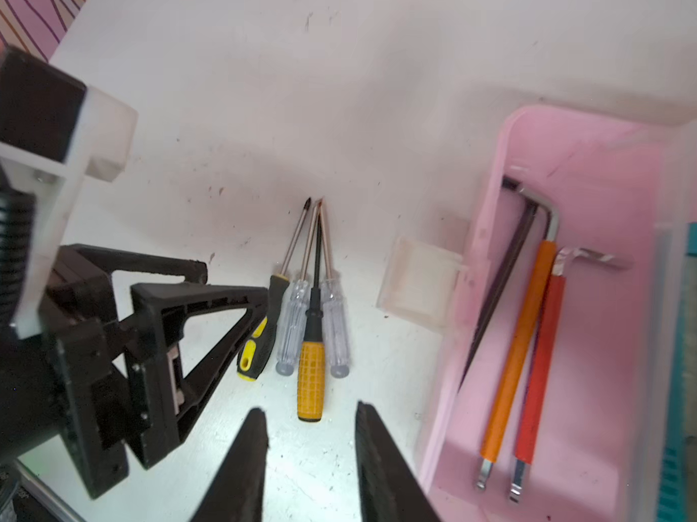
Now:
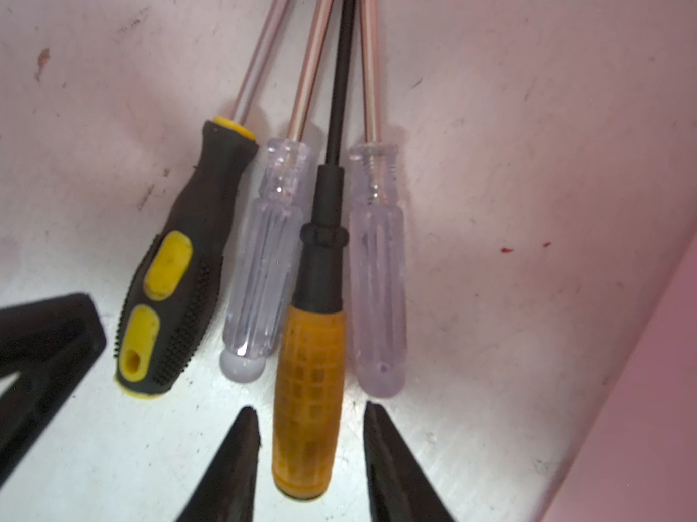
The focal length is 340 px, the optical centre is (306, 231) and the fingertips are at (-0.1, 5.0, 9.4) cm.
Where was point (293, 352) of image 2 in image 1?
[303, 356]
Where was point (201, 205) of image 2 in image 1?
[270, 304]
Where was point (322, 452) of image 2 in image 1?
[317, 399]
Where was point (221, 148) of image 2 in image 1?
[276, 284]
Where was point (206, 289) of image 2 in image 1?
[270, 337]
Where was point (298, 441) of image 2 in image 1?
[306, 394]
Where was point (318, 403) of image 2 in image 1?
[314, 375]
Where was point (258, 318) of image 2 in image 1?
[290, 348]
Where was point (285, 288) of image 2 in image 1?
[300, 336]
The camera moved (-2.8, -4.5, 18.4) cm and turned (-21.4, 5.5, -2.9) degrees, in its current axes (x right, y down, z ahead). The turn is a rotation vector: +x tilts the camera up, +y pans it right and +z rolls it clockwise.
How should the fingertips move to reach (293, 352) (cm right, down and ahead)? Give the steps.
Match in image 1: (303, 356)
Lens distortion: small, but non-square pixels can throw off triangulation
Depth ≈ 10.3 cm
Right of the camera ≈ -0.4 cm
Down from the camera ≈ 3.4 cm
From the fingertips = (right, down, depth) - fingertips = (-0.4, 3.4, 10.3) - (-0.1, 5.0, 9.4) = (-0.3, -1.6, 0.9) cm
Between the fingers? maybe
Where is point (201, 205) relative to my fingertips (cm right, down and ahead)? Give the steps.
Match in image 1: (270, 304)
Lens distortion: small
Corrected for the turn = (270, 304) rotated by (21.4, -5.5, 2.9) degrees = (236, 173)
Disparity in x = 236 - 201 = 35 px
Pixels from centre = 236 - 306 = -70 px
Depth = (focal length × move right - pixels from centre × move ahead) / disparity = (340 × (-2.8) - (-70) × 18.4) / 35 = (-952 - (-1288)) / 35 = 336 / 35 = 9.6 cm
Right of the camera = (x - centre x) × depth / focal length = (201 - 306) × 9.6 / 340 = -3.0 cm
Down from the camera = (y - centre y) × depth / focal length = (205 - 231) × 9.6 / 340 = -0.7 cm
From the fingertips = (right, down, depth) - fingertips = (-3.0, -0.7, 9.6) - (-0.1, 5.0, 9.4) = (-2.9, -5.7, 0.2) cm
Between the fingers? no
